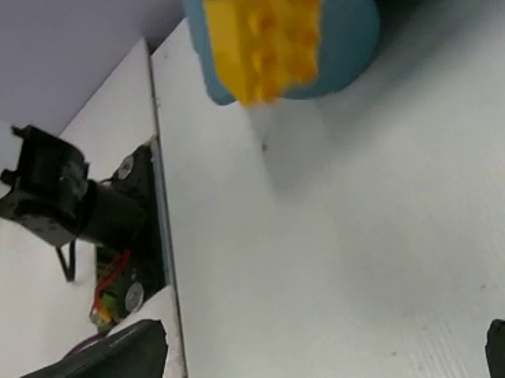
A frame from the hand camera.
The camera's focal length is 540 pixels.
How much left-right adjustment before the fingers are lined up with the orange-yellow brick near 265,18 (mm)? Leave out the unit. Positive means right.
-17
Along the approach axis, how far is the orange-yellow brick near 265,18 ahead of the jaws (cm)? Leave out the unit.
6.7
